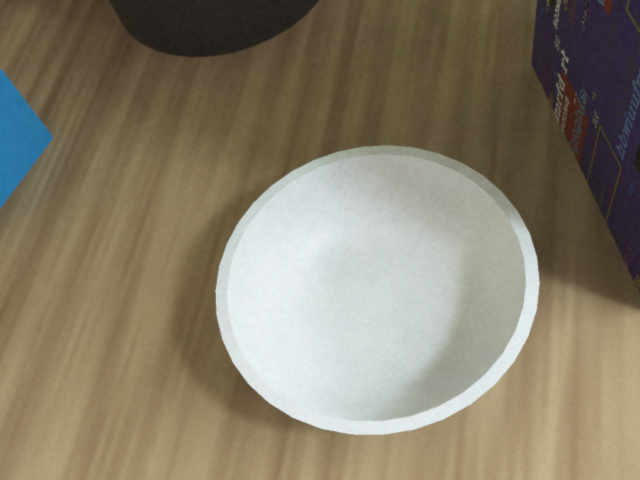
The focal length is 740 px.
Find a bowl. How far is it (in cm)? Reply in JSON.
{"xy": [377, 290], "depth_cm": 20.3}
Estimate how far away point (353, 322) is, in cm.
19.9
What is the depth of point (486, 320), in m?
0.188
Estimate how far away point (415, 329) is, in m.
0.195
